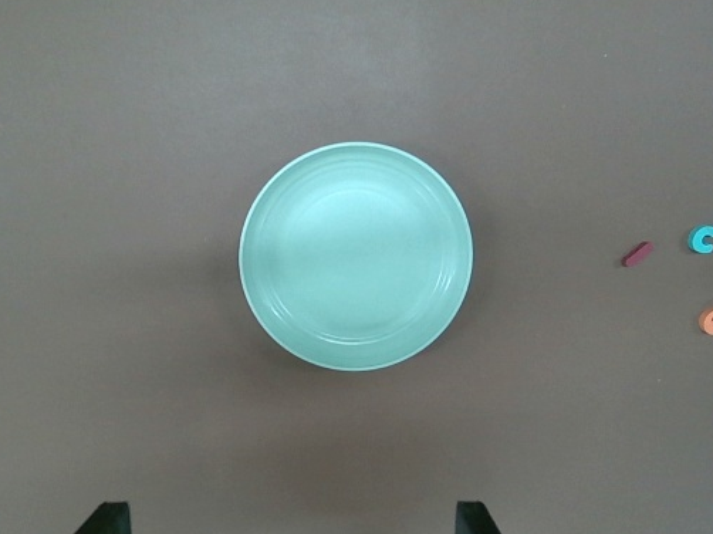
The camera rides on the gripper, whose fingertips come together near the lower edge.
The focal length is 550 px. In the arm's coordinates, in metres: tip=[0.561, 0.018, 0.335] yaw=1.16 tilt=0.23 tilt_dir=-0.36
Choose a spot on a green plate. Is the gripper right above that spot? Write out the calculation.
Green plate: pixel (357, 256)
Where the gripper would land: (312, 258)
Gap right in the image ≈ 0.040 m
Gap up in the image ≈ 0.001 m
Image right, in the arm's axes = (cos(yaw), sin(yaw)) = (cos(1.16), sin(1.16)) = (0.399, 0.917)
Image up, in the arm's axes = (-sin(yaw), cos(yaw)) = (-0.917, 0.399)
Move = gap right · image right + gap up · image up = 0.040 · (0.399, 0.917) + 0.001 · (-0.917, 0.399) = (0.015, 0.037) m
Goal = tip + move = (0.561, 0.018) + (0.015, 0.037) = (0.576, 0.055) m
Distance to move = √(0.015² + 0.037²) = 0.040 m
Lined up (within 0.02 m)? 0.040 ≥ 0.02, so no
